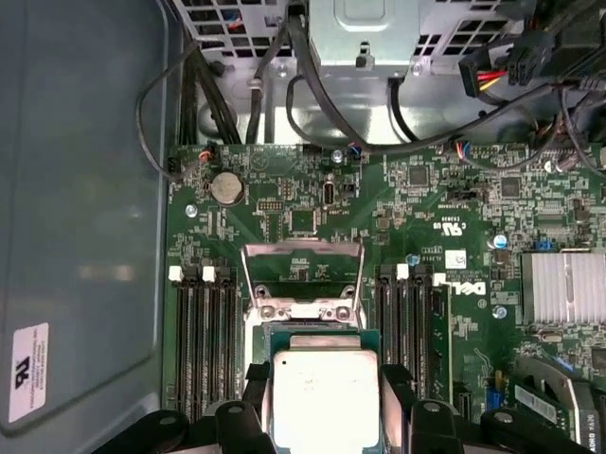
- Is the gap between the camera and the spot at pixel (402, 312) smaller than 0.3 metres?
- yes
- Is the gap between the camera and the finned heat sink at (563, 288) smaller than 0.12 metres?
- no
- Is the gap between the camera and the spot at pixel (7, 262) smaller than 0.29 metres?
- yes
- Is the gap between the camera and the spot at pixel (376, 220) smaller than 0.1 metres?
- no
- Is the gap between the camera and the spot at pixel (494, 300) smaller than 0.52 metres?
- yes
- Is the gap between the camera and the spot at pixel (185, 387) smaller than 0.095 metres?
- no
